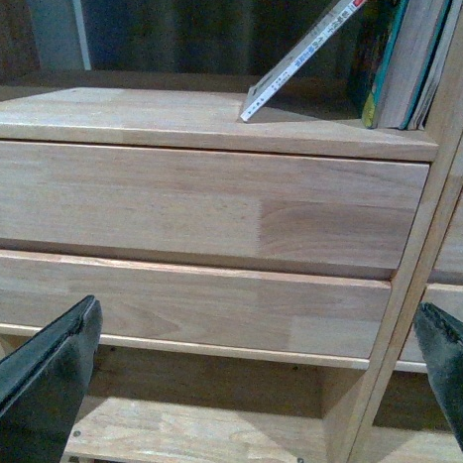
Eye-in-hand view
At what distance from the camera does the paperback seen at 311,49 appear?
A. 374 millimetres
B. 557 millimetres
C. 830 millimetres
A
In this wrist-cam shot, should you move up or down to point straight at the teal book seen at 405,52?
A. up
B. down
A
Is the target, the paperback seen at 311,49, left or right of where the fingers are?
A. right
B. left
A
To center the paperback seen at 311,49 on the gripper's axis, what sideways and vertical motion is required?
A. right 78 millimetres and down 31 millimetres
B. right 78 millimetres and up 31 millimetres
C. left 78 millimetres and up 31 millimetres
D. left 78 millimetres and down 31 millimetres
B
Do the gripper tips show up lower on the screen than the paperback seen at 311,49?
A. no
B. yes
B
